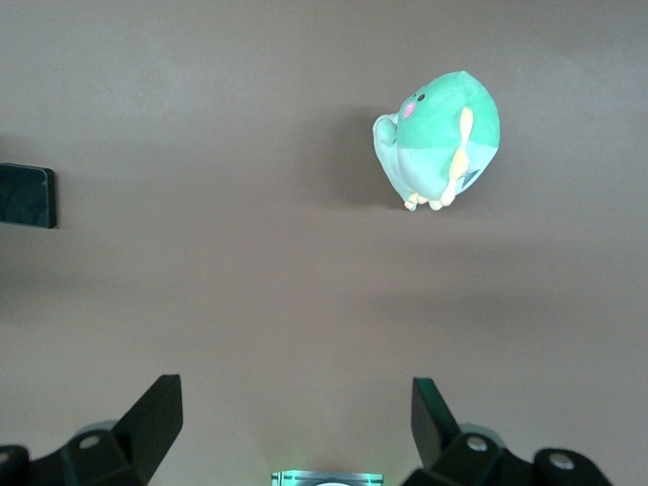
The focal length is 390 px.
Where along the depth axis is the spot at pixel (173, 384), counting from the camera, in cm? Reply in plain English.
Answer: Seen from the camera, the spot at pixel (173, 384) lies at a depth of 14.0 centimetres.
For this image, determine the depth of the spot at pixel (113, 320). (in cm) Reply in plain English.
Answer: Relative to the camera, the spot at pixel (113, 320) sits at a depth of 60.2 centimetres.
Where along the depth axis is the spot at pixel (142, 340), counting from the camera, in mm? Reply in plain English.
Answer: The distance from the camera to the spot at pixel (142, 340) is 611 millimetres.
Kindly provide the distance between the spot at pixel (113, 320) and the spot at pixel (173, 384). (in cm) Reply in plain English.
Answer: The actual distance between the spot at pixel (113, 320) and the spot at pixel (173, 384) is close to 54.2 centimetres.
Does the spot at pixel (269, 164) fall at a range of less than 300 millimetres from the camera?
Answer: Nope
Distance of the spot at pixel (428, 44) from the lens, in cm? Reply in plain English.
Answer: Along the camera's viewing axis, the spot at pixel (428, 44) is 51.7 centimetres out.
